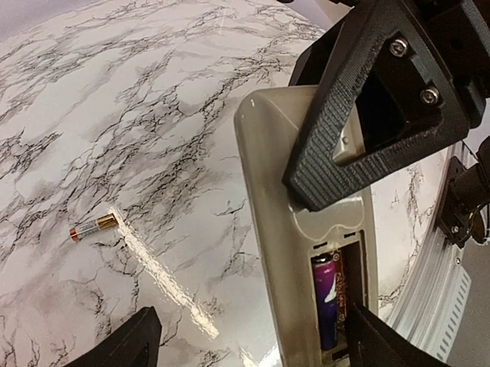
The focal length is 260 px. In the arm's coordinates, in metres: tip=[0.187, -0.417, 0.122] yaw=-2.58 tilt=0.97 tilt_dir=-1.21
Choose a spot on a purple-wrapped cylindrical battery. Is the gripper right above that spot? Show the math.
Purple-wrapped cylindrical battery: at (324, 265)
Going straight down, the gripper lands at: (214, 322)
Gap right in the picture ≈ 0.019 m
Gap up in the picture ≈ 0.019 m
Picture right, in the arm's axes = (cos(yaw), sin(yaw)) = (cos(-2.58), sin(-2.58)) = (-0.846, -0.533)
Picture up, in the arm's axes = (-sin(yaw), cos(yaw)) = (0.533, -0.846)
Move = gap right × picture right + gap up × picture up = 0.019 × (-0.846, -0.533) + 0.019 × (0.533, -0.846) = (-0.006, -0.026) m
New position = tip + move = (0.187, -0.417) + (-0.006, -0.026) = (0.181, -0.443) m
Length of the move = √((-0.006)² + (-0.026)²) = 0.027 m
Lined up (within 0.02 m)? 0.027 ≥ 0.02, so no
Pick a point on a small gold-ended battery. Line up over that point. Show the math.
Small gold-ended battery: at (87, 228)
Going straight down, the gripper lands at: (214, 322)
Gap right in the picture ≈ -0.116 m
Gap up in the picture ≈ 0.066 m
Picture right, in the arm's axes = (cos(yaw), sin(yaw)) = (cos(-2.58), sin(-2.58)) = (-0.846, -0.533)
Picture up, in the arm's axes = (-sin(yaw), cos(yaw)) = (0.533, -0.846)
Move = gap right × picture right + gap up × picture up = -0.116 × (-0.846, -0.533) + 0.066 × (0.533, -0.846) = (0.133, 0.006) m
New position = tip + move = (0.187, -0.417) + (0.133, 0.006) = (0.320, -0.411) m
Length of the move = √(0.133² + 0.006²) = 0.133 m
Lined up before moving (within 0.02 m)? 0.133 ≥ 0.02, so no
